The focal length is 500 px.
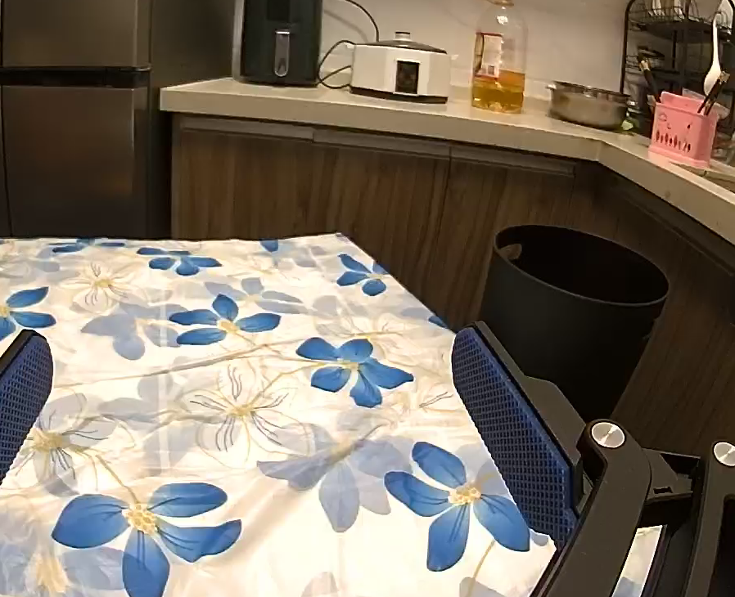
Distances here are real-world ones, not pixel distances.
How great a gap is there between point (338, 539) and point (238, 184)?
0.895 meters

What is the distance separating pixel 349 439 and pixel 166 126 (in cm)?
89.7

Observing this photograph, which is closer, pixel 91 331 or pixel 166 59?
pixel 91 331

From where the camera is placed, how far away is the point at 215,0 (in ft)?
3.728

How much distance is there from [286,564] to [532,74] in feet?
5.075

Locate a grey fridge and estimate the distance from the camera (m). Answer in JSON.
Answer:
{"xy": [63, 2], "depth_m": 0.721}

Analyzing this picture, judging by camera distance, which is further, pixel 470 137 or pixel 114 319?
pixel 470 137

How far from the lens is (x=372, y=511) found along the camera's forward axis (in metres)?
0.299

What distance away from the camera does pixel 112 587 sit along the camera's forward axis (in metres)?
0.202

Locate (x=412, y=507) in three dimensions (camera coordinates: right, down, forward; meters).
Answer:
(0.035, 0.137, 0.308)

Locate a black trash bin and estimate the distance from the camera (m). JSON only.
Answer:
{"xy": [574, 298], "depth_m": 0.441}

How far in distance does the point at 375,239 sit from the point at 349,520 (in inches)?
33.08

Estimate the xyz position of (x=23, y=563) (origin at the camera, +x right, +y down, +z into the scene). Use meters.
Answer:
(-0.163, 0.153, 0.190)

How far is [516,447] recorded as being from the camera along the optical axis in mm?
93

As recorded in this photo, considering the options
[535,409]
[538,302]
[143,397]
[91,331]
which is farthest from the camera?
[538,302]

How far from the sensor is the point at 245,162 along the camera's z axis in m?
1.013

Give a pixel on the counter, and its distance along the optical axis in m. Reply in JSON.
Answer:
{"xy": [382, 108], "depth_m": 0.949}

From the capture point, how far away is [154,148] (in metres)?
0.951

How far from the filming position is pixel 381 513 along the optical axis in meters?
0.299

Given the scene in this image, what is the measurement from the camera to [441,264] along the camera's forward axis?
3.653 ft
